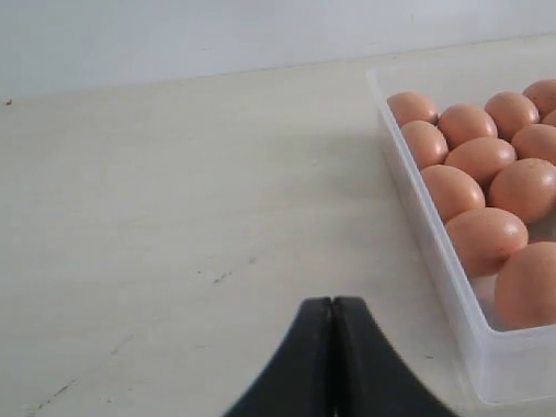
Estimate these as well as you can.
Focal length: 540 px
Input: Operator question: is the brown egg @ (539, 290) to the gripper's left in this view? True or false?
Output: false
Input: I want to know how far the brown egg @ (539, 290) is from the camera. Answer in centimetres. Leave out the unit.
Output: 29
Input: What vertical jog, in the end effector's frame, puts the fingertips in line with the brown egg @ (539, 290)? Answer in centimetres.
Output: 8 down
